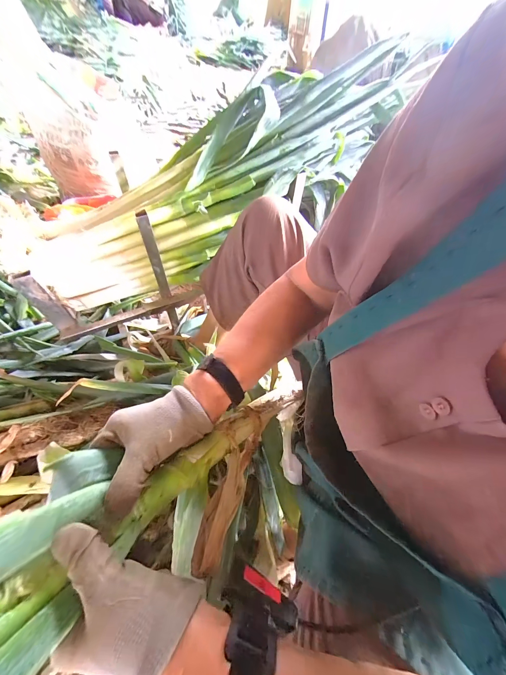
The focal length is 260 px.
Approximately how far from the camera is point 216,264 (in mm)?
630

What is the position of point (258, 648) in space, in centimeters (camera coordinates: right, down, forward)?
(0.4, 21.8, 18.3)

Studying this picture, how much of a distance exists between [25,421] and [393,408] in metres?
0.617

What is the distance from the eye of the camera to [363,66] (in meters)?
0.562

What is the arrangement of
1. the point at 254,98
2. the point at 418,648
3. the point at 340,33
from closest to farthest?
the point at 418,648
the point at 254,98
the point at 340,33

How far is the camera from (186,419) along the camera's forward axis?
0.265 meters

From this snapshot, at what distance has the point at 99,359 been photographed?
2.582ft

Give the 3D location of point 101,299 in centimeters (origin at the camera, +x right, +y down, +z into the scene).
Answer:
(-38.4, -9.7, 66.1)

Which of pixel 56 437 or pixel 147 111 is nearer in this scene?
pixel 56 437

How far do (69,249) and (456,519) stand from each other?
2.457 feet

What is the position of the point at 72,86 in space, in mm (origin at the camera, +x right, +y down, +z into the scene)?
(-615, -851, 887)

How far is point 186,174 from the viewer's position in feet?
2.171

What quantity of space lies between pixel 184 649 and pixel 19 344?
91.2cm

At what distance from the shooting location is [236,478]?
290mm

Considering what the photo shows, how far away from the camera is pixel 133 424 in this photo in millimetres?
259

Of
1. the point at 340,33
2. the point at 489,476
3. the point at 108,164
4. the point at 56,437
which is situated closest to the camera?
the point at 489,476

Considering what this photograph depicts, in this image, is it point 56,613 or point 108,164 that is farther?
point 108,164

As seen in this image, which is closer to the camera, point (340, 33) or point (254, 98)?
point (254, 98)

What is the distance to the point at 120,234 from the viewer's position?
57.9cm

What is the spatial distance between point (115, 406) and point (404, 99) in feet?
3.346

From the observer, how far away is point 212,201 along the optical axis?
581 millimetres

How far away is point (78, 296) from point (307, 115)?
2.224ft

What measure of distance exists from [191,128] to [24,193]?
134.4 centimetres
